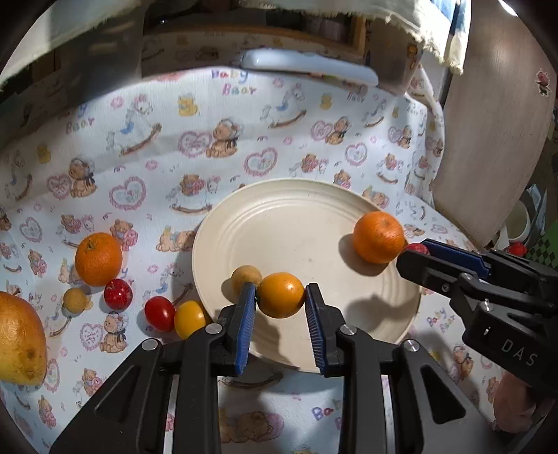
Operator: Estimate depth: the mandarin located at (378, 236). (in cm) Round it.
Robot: about 17 cm
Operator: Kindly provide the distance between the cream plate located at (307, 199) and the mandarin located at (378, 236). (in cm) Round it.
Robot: about 9 cm
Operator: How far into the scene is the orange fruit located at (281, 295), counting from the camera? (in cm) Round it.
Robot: about 11 cm
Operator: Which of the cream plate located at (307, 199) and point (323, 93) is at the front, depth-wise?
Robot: point (323, 93)
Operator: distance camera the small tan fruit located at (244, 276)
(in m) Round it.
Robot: about 0.15 m
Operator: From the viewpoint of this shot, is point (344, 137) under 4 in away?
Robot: no
